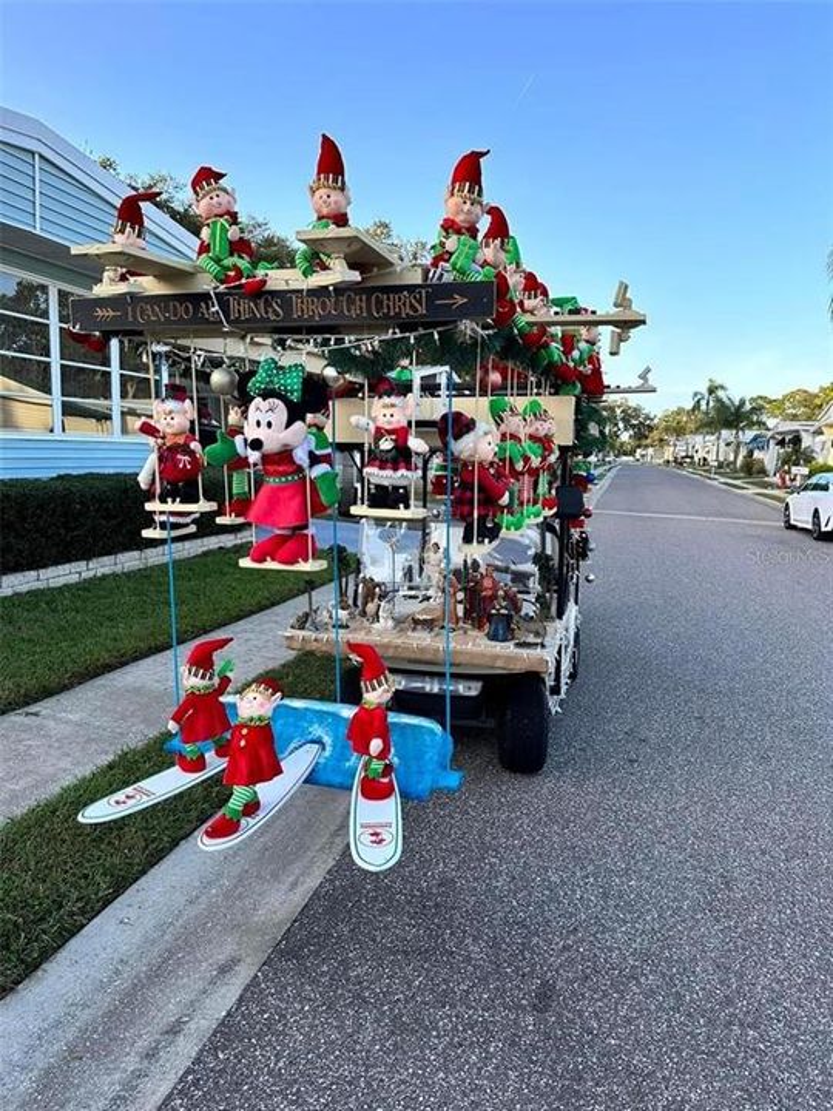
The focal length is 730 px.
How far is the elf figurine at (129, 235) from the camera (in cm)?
291.8
